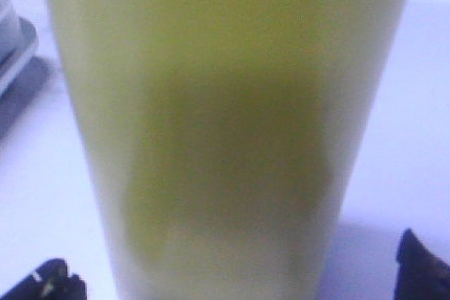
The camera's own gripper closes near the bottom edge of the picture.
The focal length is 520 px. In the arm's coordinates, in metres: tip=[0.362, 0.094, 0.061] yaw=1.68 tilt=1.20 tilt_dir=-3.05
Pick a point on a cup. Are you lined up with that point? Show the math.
Cup: pixel (223, 37)
Spot straight below the gripper: (240, 292)
Offset right in the image ≈ -0.005 m
Offset up in the image ≈ -0.002 m
Image right, in the arm's axes = (cos(yaw), sin(yaw)) = (cos(1.68), sin(1.68)) = (-0.109, 0.994)
Image up, in the arm's axes = (-sin(yaw), cos(yaw)) = (-0.994, -0.109)
Move = offset right × image right + offset up × image up = -0.005 × (-0.109, 0.994) + (-0.002) × (-0.994, -0.109) = (0.003, -0.005) m
Goal = tip + move = (0.362, 0.094) + (0.003, -0.005) = (0.365, 0.089) m
Length of the move = √(0.003² + (-0.005)²) = 0.006 m
Lined up (within 0.02 m)? 0.006 < 0.02, so yes
